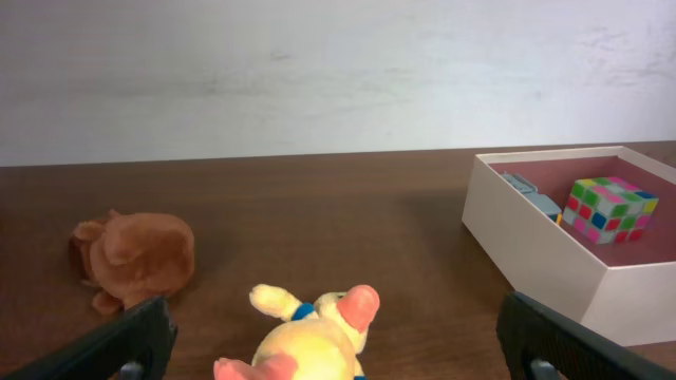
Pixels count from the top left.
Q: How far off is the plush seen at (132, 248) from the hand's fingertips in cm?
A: 26cm
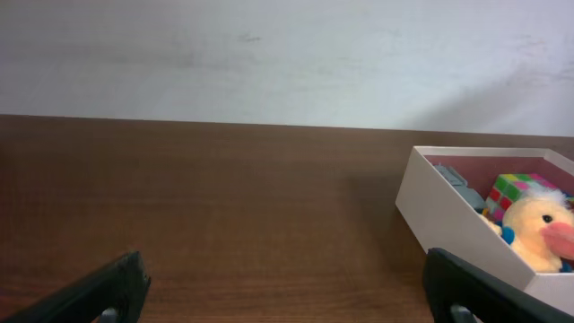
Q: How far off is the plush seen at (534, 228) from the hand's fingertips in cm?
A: 27cm
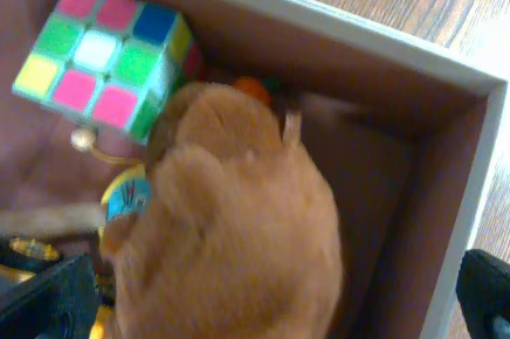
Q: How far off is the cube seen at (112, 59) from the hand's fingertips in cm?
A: 11cm
